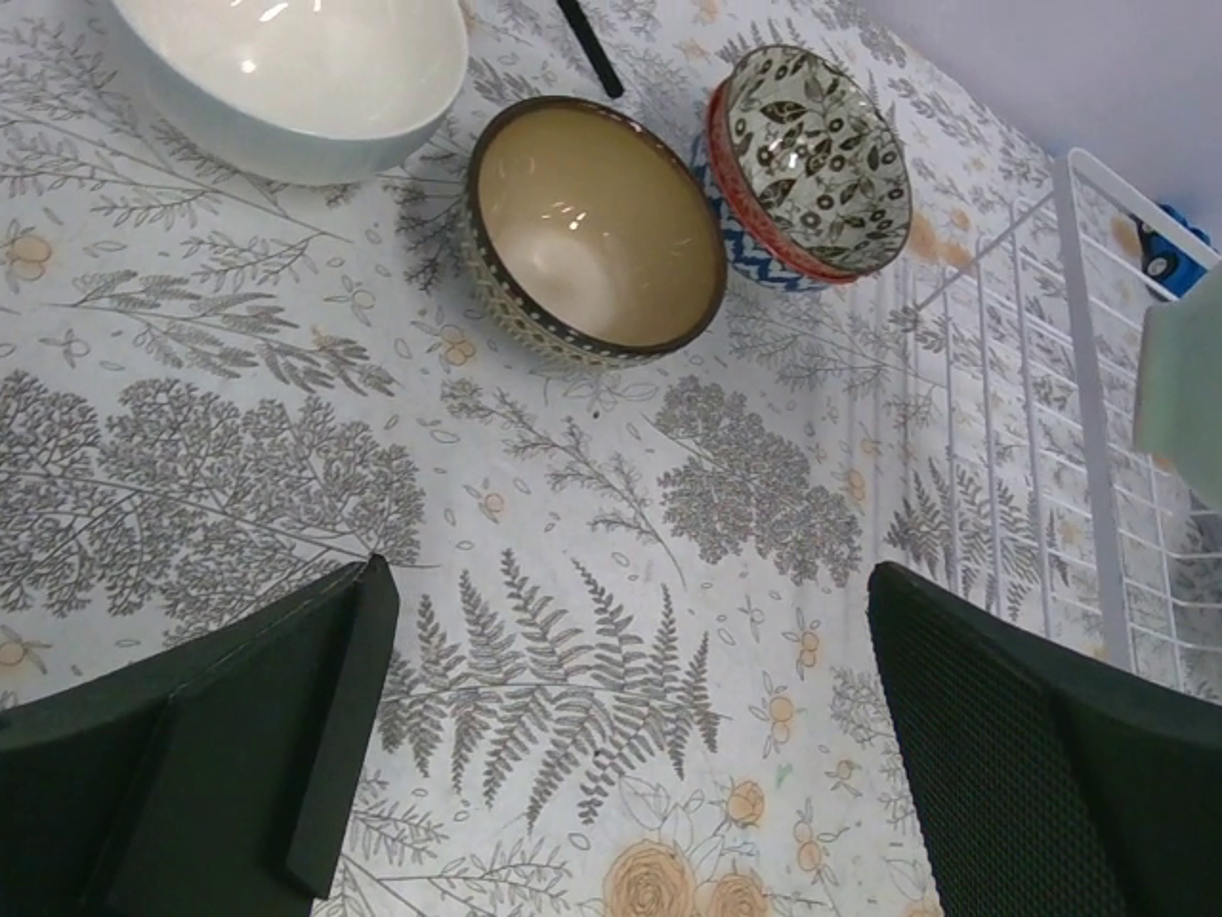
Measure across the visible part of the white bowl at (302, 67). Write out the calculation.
Real size ≈ 10.0 cm
Edge pixels: (144, 92), (459, 92)
Size in the image = 459 - 144 = 315 px
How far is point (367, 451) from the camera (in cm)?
30.2
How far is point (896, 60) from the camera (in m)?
0.590
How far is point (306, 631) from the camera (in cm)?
10.9
